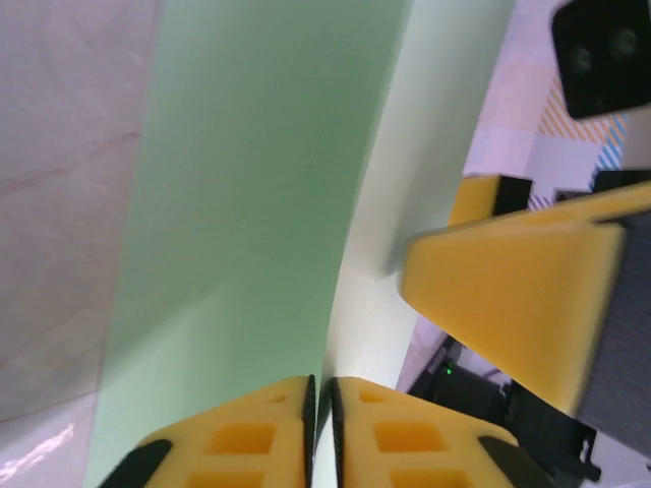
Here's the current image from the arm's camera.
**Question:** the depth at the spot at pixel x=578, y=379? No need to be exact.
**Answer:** 0.07 meters or so.

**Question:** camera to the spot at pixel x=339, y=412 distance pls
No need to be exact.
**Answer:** Its depth is about 0.07 meters.

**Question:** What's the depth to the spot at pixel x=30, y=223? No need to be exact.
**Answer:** About 0.07 meters.

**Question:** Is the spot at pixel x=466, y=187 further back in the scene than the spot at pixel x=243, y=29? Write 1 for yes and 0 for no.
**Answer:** 1

